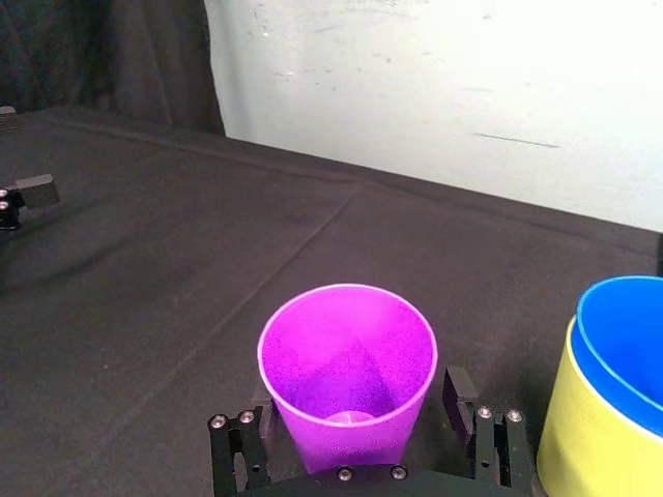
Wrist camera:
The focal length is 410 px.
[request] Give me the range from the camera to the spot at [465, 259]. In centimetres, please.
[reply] around 31.0 cm
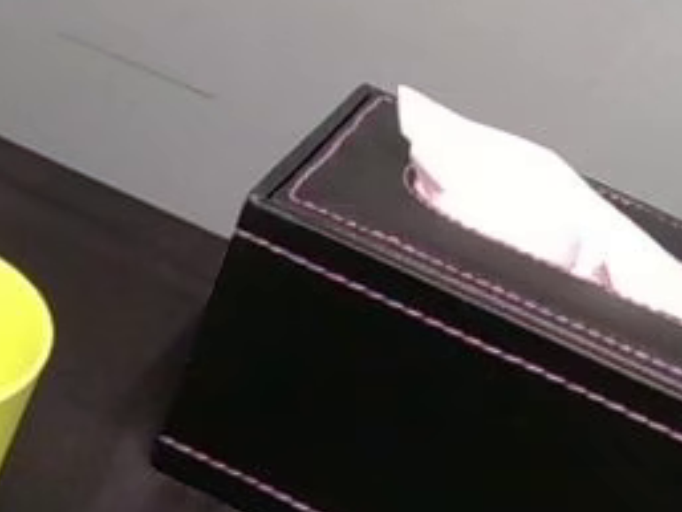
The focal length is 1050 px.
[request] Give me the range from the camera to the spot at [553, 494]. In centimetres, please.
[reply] around 27.7 cm
